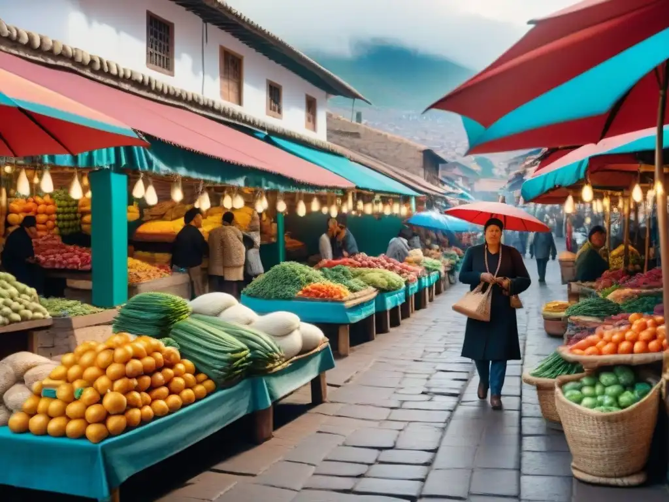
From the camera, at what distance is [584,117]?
11.3ft

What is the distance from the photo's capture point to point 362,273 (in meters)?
11.6

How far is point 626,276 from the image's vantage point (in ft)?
30.6

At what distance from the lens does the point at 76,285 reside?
9.62 meters

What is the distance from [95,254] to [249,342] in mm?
3561

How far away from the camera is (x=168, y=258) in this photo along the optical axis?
12062 millimetres

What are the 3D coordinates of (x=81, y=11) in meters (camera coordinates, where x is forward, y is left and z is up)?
(9.49, 3.65, 3.46)

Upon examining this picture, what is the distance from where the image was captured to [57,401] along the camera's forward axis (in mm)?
3949

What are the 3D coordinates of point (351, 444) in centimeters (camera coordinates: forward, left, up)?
(545, -14, -161)

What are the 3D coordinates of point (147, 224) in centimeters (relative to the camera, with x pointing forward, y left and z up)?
(1305, 372, 53)

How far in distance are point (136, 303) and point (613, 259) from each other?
31.7 feet

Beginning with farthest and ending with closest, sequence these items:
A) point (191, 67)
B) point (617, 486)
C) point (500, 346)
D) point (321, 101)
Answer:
point (321, 101)
point (191, 67)
point (500, 346)
point (617, 486)

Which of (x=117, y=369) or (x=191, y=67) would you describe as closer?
(x=117, y=369)

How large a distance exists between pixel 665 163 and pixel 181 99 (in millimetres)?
7305

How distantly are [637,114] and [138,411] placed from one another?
3.95 metres

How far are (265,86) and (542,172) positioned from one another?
32.4ft

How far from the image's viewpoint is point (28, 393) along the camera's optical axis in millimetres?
4172

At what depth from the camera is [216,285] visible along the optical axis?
12.0 metres

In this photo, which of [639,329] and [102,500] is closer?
[102,500]

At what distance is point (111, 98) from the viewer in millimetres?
8078

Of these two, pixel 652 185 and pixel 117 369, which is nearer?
pixel 117 369

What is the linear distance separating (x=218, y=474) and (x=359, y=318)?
5206 millimetres

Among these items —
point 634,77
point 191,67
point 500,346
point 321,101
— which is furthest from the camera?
point 321,101
